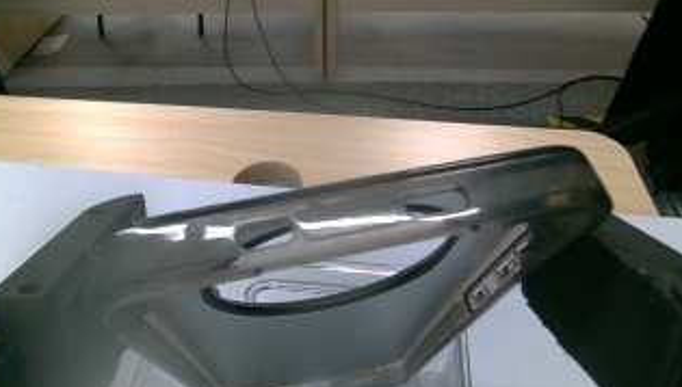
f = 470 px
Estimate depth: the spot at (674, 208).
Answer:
120.9 cm.
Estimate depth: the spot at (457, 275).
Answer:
9.2 cm.
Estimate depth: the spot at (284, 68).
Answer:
161.1 cm.
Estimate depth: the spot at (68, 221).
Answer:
27.2 cm.
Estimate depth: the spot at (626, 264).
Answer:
7.4 cm.
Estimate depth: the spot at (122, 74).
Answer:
160.9 cm.
